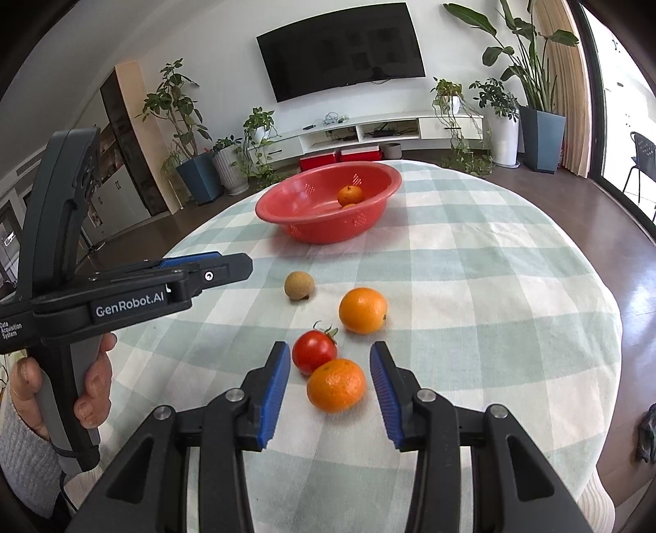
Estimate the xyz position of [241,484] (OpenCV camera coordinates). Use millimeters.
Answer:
(-22, 50, 45)

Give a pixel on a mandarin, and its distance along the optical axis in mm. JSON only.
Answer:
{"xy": [336, 385], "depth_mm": 140}

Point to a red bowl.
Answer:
[283, 212]

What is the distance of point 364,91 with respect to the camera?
5.607 ft

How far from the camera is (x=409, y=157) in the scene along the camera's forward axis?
1901mm

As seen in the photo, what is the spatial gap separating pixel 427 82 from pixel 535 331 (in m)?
2.332

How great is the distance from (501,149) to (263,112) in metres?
2.092

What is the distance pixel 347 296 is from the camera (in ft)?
0.641

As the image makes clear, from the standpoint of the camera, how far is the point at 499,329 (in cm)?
16.3

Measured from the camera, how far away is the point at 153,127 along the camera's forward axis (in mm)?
2047

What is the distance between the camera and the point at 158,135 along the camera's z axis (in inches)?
84.34

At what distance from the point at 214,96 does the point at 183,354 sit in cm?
274.7

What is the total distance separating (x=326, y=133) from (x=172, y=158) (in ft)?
5.933

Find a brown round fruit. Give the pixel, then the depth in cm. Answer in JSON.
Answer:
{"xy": [299, 285], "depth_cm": 23.4}

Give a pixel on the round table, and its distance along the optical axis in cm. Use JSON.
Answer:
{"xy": [513, 286], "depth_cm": 18.6}

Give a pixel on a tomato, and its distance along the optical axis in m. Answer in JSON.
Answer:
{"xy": [314, 353], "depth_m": 0.168}

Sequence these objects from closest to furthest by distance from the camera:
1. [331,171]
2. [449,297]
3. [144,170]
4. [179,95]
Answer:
[449,297]
[331,171]
[179,95]
[144,170]

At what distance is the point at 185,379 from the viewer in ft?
0.650

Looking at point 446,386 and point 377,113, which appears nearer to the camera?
point 446,386

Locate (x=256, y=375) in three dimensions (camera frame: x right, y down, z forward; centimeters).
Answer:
(-2.9, 3.6, 9.2)

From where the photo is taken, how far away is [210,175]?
2251mm

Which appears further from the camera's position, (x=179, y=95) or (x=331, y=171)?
(x=179, y=95)
